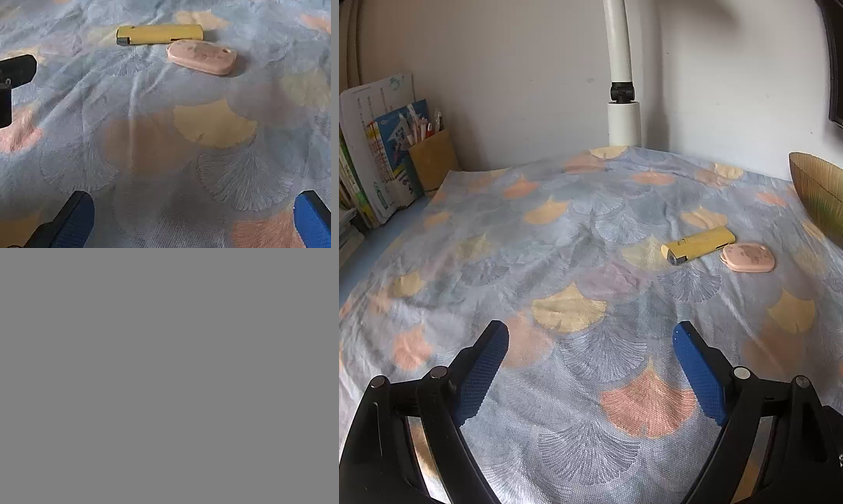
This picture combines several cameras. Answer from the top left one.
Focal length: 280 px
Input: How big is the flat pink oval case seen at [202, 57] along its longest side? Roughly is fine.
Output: Roughly 59 millimetres.
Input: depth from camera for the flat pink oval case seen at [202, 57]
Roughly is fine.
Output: Roughly 219 millimetres.
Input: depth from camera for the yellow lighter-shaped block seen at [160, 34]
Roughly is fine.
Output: Roughly 242 millimetres.
